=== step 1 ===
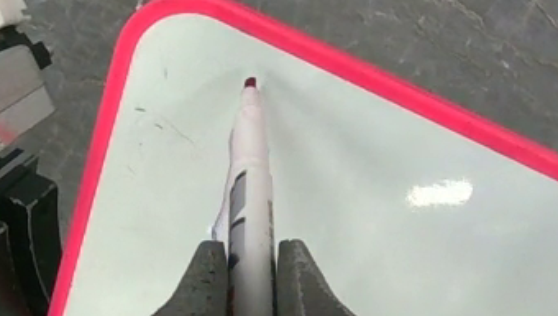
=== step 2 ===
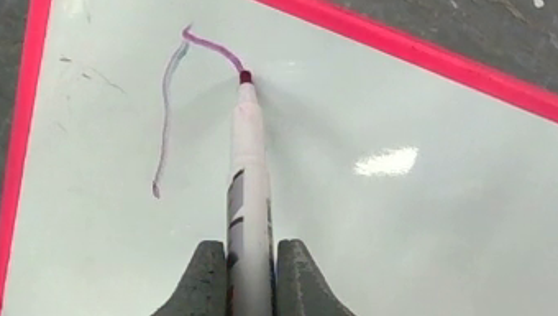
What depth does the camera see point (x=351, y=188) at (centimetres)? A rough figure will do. 20 centimetres
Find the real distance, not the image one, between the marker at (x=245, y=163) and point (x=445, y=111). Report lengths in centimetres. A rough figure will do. 5 centimetres
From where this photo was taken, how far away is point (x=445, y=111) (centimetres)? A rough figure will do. 18 centimetres
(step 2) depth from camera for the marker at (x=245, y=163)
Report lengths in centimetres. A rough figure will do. 16 centimetres
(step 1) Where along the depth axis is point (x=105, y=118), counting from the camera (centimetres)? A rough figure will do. 22 centimetres
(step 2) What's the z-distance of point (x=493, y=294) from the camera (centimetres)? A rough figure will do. 20 centimetres
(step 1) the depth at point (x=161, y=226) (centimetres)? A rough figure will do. 23 centimetres
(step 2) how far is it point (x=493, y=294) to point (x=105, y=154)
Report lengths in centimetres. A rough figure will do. 12 centimetres
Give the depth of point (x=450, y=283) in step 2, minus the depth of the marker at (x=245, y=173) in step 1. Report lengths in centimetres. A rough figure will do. 4 centimetres
